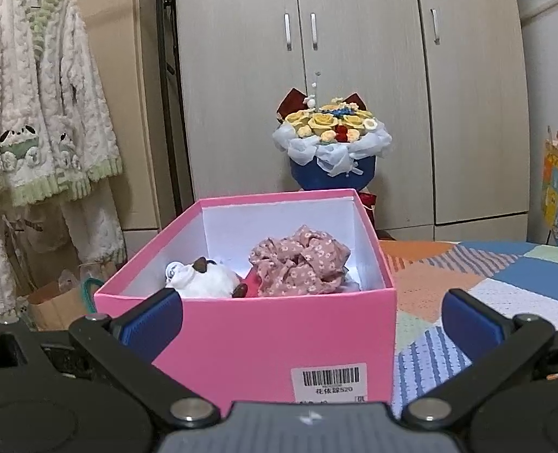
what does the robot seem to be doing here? It seems to be picking up or moving the open box with its gripper.
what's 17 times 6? it's 102
what is distance of the bunched pink floral cloth at pixel (298, 267) to the camera Looks like 14.7 inches.
Estimate how far from the lens the spot at pixel (296, 393) is. About 10.2 inches from the camera.
Which one's further back, the spot at pixel (200, 278) or the pink box at pixel (249, 339)? The spot at pixel (200, 278) is further away.
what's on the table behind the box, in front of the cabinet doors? a bouquet of yellow flowers in dark blue wrapping
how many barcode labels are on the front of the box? There is one barcode label.
Length of the straight line joining the pink box at pixel (249, 339) and the bunched pink floral cloth at pixel (298, 267)? 5.3 inches
